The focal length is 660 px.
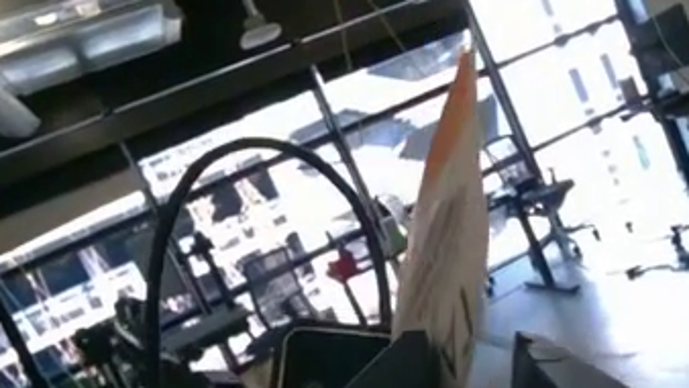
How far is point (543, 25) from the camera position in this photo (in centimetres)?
472.3

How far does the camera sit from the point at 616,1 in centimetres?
464.4

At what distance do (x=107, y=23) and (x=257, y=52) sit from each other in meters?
1.00

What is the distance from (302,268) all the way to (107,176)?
1.39m

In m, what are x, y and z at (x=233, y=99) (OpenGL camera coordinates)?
(-0.727, 0.625, -4.640)

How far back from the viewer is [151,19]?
4.17m

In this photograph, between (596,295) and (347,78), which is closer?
(596,295)

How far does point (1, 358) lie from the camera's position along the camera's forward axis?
4073mm

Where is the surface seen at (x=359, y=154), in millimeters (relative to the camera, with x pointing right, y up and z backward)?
(119, 271, -4706)

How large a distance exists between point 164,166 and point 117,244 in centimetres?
58.7

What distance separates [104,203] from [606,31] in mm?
3615

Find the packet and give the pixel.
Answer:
(449, 227)

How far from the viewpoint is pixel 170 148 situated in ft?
15.03

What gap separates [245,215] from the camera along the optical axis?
4364 millimetres

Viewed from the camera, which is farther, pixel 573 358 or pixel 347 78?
pixel 347 78

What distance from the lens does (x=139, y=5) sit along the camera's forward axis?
3917 millimetres

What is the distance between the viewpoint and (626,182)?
4581 millimetres

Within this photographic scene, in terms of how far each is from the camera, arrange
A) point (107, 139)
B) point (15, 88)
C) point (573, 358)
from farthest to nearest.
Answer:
1. point (107, 139)
2. point (15, 88)
3. point (573, 358)
